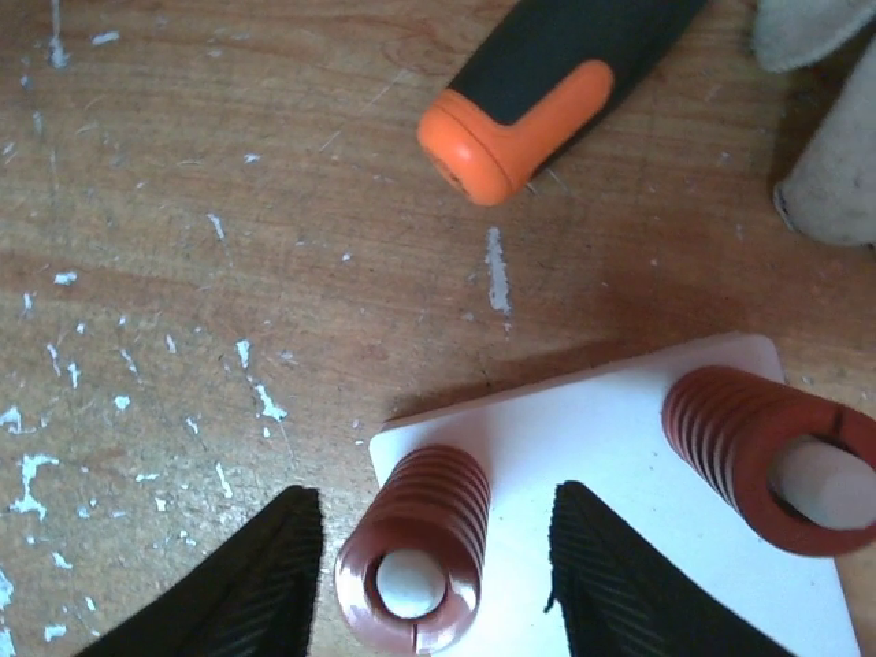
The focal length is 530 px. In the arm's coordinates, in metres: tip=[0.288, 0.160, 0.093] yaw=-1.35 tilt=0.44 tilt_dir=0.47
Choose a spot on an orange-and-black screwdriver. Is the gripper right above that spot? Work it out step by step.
Orange-and-black screwdriver: at (561, 62)
Going straight down, the gripper lands at: (466, 427)
Gap right in the picture ≈ 0.026 m
Gap up in the picture ≈ 0.095 m
Picture right, in the arm's axes = (cos(yaw), sin(yaw)) = (cos(-1.35), sin(-1.35)) = (0.219, -0.976)
Picture up, in the arm's axes = (-sin(yaw), cos(yaw)) = (0.976, 0.219)
Move = gap right × picture right + gap up × picture up = 0.026 × (0.219, -0.976) + 0.095 × (0.976, 0.219) = (0.098, -0.005) m
Goal = tip + move = (0.288, 0.160) + (0.098, -0.005) = (0.386, 0.155) m
Distance to move = √(0.098² + (-0.005)²) = 0.098 m
Lined up (within 0.02 m)? 0.098 ≥ 0.02, so no
